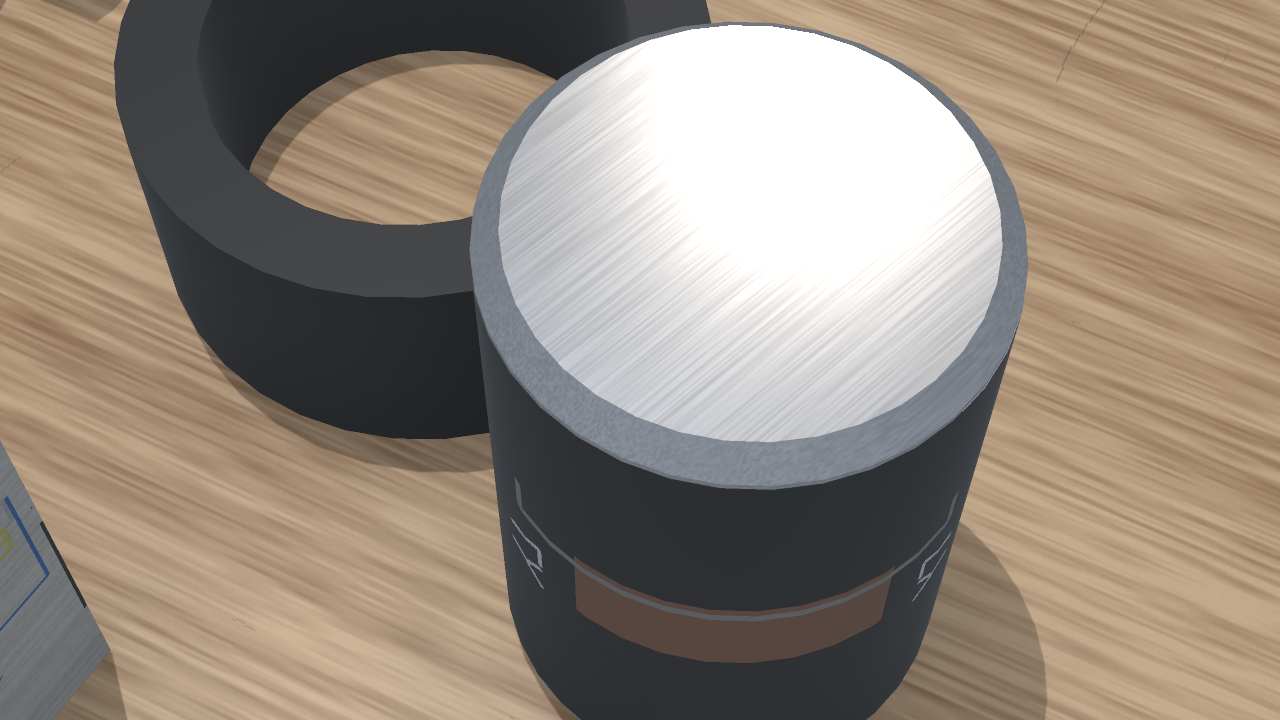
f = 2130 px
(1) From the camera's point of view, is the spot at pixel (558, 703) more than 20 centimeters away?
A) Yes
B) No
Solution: A
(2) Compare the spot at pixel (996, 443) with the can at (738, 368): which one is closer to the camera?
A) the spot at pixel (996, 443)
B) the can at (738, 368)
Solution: B
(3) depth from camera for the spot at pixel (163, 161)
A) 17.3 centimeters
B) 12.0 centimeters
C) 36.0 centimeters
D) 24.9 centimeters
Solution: C
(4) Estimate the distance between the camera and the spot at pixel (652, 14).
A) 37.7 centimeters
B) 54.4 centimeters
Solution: A
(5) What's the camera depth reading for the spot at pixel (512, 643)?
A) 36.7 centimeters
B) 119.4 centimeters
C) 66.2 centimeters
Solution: A
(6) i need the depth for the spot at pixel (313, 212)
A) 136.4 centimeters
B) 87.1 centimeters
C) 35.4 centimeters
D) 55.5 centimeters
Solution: C
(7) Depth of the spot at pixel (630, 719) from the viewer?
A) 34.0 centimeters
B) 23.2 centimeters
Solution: A
